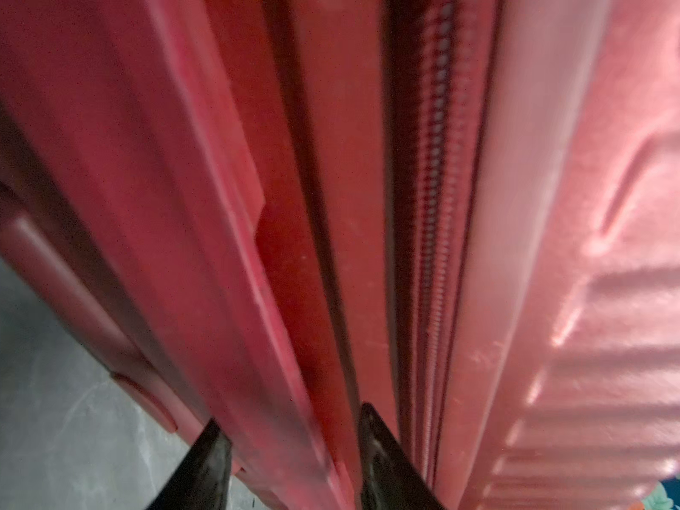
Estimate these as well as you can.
<question>depth of the point at (17, 481)
In centimeters, please. Roughly is fine.</question>
<answer>7 cm.</answer>
<question>depth of the point at (91, 381)
In centimeters, please. Roughly is fine.</question>
<answer>10 cm.</answer>
<question>depth of the point at (12, 398)
In centimeters, please. Roughly is fine.</question>
<answer>7 cm.</answer>
<question>depth of the point at (180, 454)
In centimeters, please. Roughly is fine.</question>
<answer>15 cm.</answer>
<question>depth of the point at (2, 353)
In centimeters, please. Roughly is fine.</question>
<answer>7 cm.</answer>
<question>depth of the point at (73, 366)
In centimeters, please. Roughly is fine.</question>
<answer>9 cm.</answer>
<question>camera to the point at (199, 449) distance pls
In centimeters, please. Roughly is fine.</question>
<answer>7 cm.</answer>
<question>What is the Euclidean distance between the point at (2, 353) and the point at (180, 454), in centimeters? Roughly is fine.</question>
<answer>11 cm.</answer>
